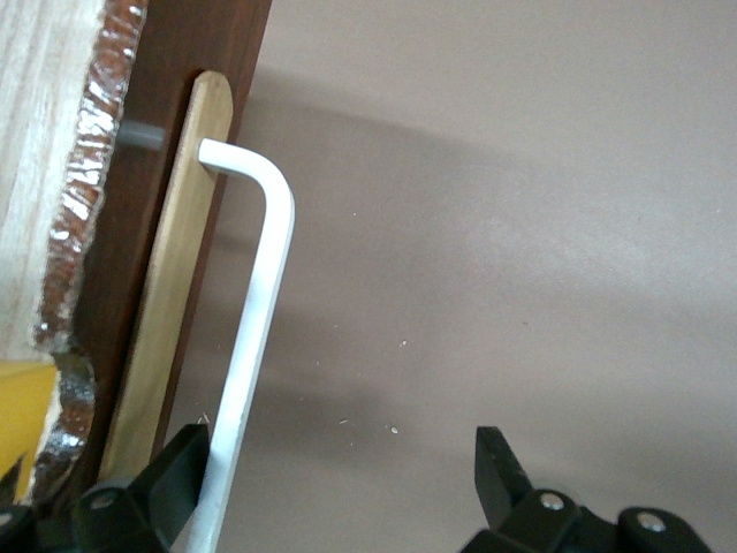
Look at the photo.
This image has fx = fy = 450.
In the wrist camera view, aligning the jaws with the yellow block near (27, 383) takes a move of 7 centimetres left and 4 centimetres up.
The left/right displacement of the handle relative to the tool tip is 4 centimetres left.
